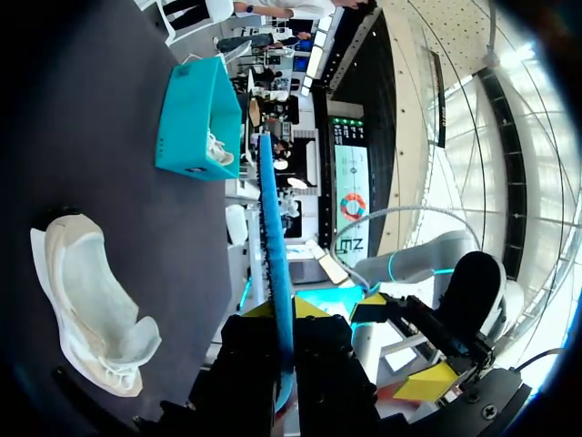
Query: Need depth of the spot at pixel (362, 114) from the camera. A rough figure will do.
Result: 631 cm, roughly.
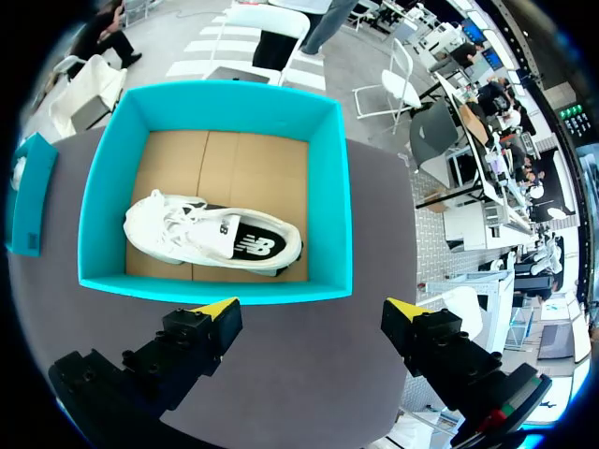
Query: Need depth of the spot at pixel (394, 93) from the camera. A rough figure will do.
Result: 119 cm, roughly.
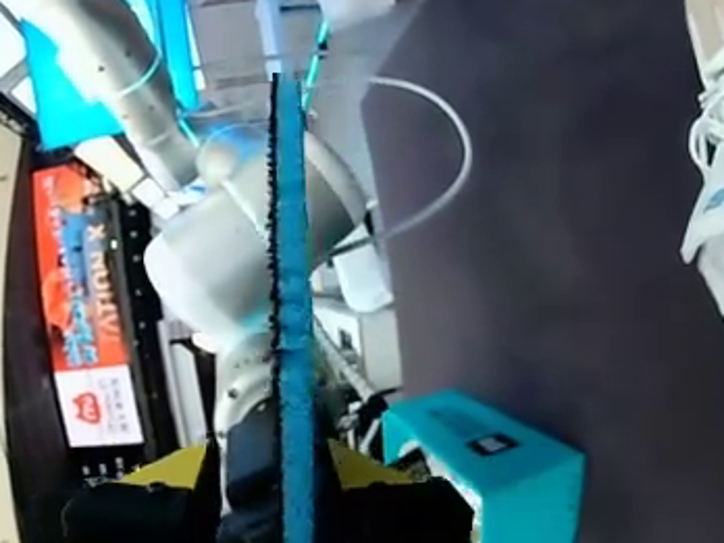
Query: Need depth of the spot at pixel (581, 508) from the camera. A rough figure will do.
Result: 42 cm, roughly.
